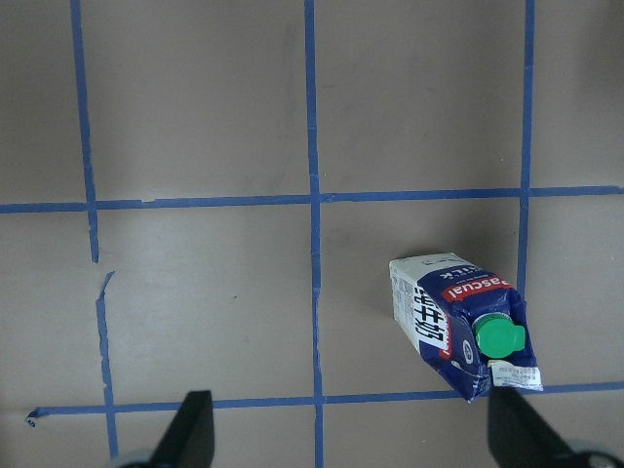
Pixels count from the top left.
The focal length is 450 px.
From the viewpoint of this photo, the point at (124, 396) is 20.7 inches away.
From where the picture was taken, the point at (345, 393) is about 21.1 inches away.
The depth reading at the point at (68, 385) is 20.5 inches.
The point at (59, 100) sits 18.7 inches from the camera.
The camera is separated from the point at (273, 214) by 19.8 inches.
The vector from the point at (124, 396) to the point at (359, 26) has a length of 19.4 inches.
